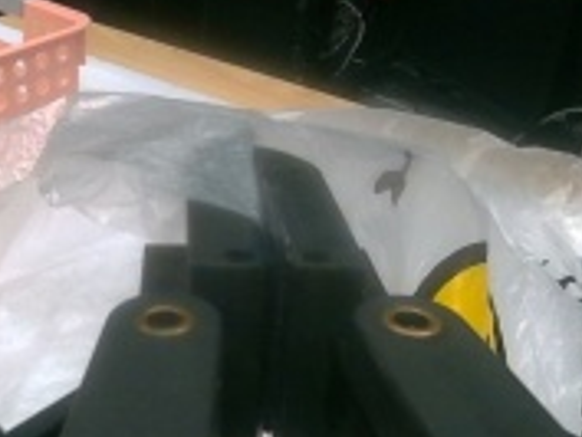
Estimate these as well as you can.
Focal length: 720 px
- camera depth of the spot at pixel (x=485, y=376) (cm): 6.8
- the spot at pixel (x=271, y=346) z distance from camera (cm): 8.6
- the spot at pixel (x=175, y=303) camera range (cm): 7.6
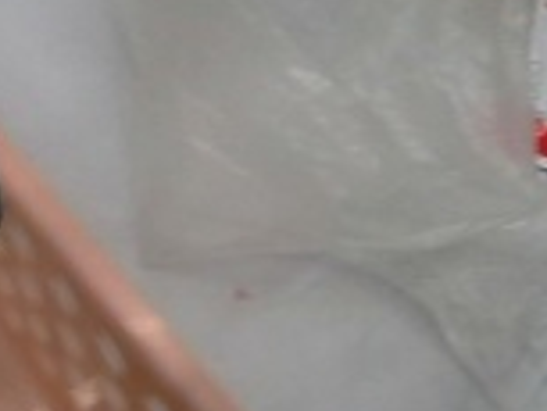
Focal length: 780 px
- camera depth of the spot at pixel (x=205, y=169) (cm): 24.6
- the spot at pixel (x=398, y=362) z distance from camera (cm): 21.4
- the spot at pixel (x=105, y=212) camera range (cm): 23.9
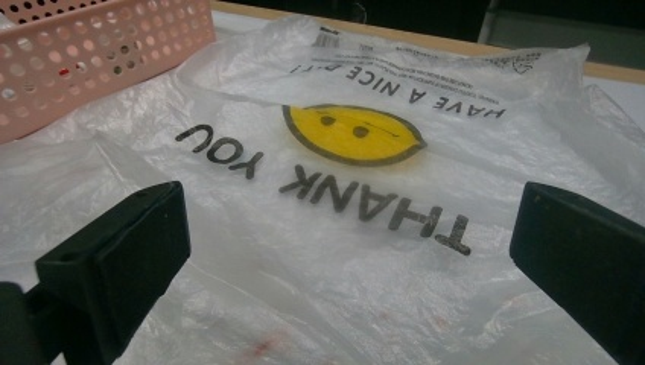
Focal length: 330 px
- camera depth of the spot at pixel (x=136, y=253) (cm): 6.6
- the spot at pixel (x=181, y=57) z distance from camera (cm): 38.1
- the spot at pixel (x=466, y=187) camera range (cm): 21.4
